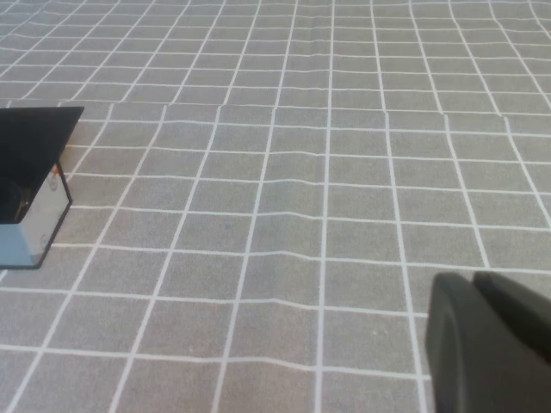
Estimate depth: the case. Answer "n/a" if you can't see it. About 328 mm.
